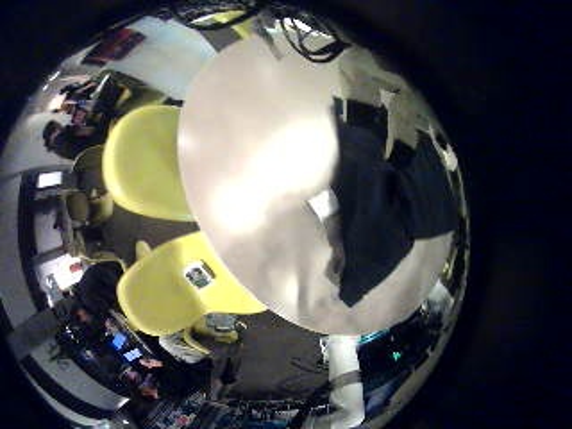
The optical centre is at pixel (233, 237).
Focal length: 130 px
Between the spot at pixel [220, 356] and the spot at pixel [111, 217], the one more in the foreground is the spot at pixel [220, 356].
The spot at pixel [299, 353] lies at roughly 113.3 cm from the camera.
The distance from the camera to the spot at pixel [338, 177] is 16.7 cm.
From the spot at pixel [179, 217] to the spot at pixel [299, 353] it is 184.1 cm.
